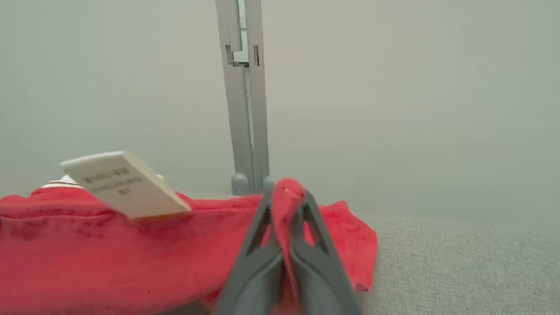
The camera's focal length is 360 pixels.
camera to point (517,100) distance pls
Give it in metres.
That's 0.571 m.
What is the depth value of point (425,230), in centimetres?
Its depth is about 37.2 cm.
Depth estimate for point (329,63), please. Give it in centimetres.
Looks like 63.1 cm.
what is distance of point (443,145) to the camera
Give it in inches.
Its depth is about 24.9 in.
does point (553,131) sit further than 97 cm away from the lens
No.
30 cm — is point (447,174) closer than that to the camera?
No.
